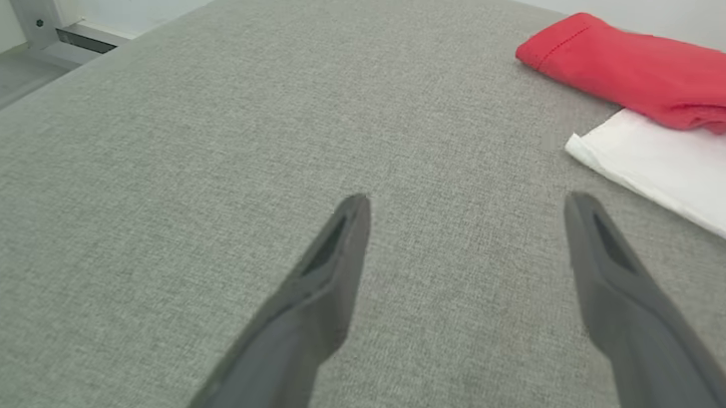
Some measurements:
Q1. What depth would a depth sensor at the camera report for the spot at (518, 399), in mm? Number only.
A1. 163

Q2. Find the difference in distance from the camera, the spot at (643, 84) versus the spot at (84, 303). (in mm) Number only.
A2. 55

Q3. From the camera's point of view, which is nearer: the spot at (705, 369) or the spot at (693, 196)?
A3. spot at (705, 369)

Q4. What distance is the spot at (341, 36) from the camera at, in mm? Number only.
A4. 344

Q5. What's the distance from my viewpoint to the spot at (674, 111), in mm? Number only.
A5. 247

